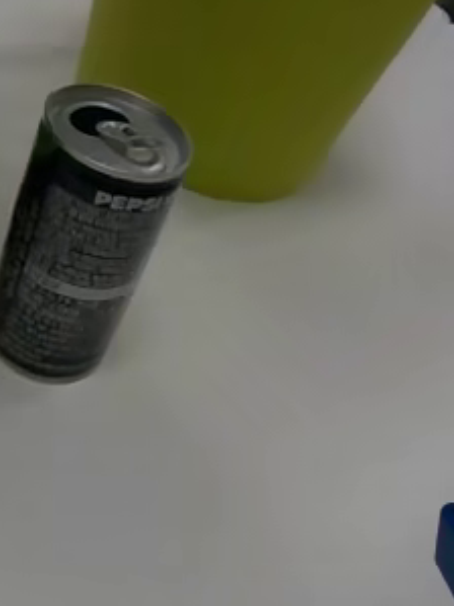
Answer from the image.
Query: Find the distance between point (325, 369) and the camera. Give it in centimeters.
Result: Approximately 38.2 centimeters
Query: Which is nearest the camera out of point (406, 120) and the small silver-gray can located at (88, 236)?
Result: The small silver-gray can located at (88, 236)
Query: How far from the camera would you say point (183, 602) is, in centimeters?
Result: Approximately 26.7 centimeters
